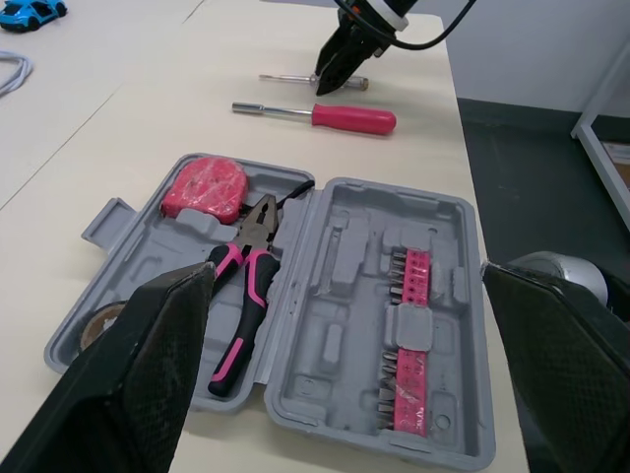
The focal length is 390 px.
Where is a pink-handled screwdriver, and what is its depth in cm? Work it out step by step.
Pixel: (352, 118)
Edge pixels: (232, 105), (395, 123)
Size in the image = √((395 − 232)² + (123 − 105)²) = 164 px
True size ≈ 17.5 cm
Distance from the camera = focal length × true size / size in the image = 390 × 17.5 / 164 = 41.6 cm
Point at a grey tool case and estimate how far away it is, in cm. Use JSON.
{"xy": [325, 334], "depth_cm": 23.5}
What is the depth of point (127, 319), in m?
0.067
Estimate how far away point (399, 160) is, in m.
0.375
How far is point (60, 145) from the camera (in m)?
0.373
